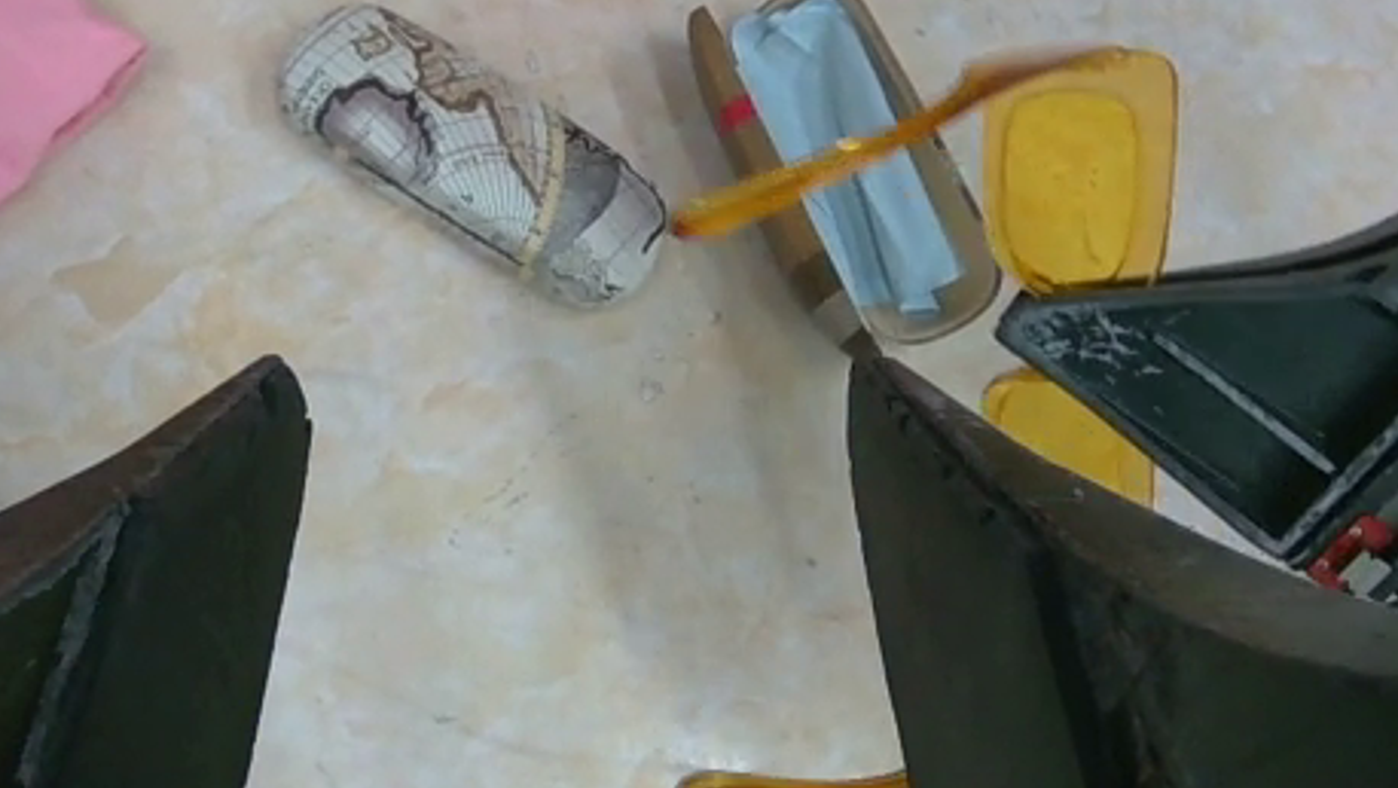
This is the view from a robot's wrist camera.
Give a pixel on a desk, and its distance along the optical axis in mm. column 496, row 481, 435 mm
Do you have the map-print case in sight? Yes.
